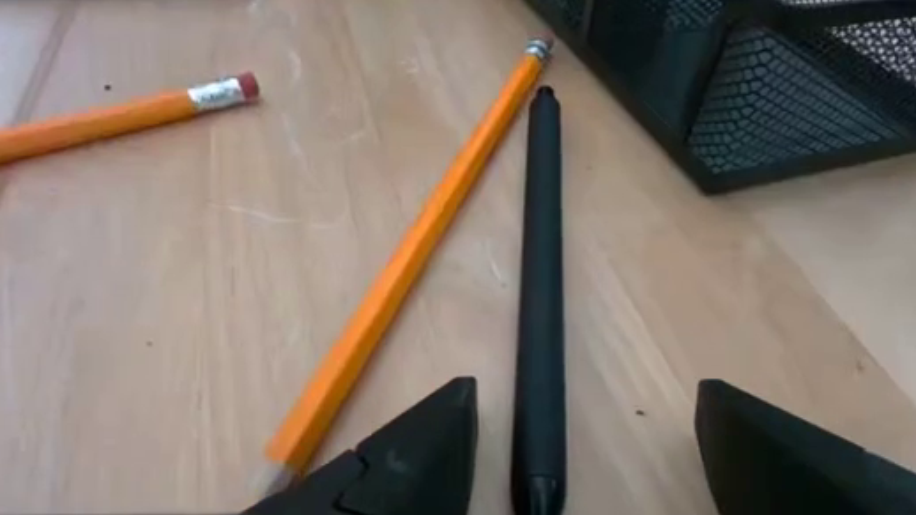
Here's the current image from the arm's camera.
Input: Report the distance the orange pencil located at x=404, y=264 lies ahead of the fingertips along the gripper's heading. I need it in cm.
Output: 3.1 cm.
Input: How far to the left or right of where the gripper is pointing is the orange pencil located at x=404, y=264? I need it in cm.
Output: 3.9 cm to the left, approximately.
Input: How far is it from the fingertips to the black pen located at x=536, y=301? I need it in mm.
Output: Roughly 28 mm.
